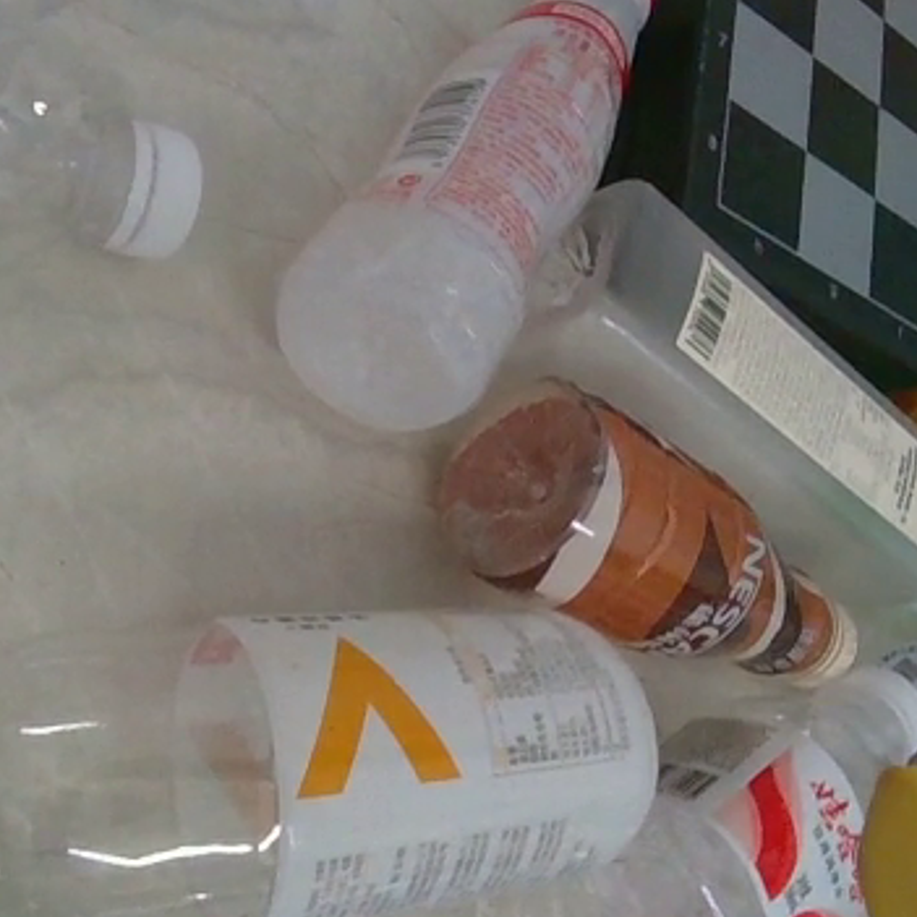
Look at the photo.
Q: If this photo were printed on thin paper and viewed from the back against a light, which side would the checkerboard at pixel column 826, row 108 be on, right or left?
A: left
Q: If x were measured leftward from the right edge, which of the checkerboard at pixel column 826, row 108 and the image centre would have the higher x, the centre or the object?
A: the centre
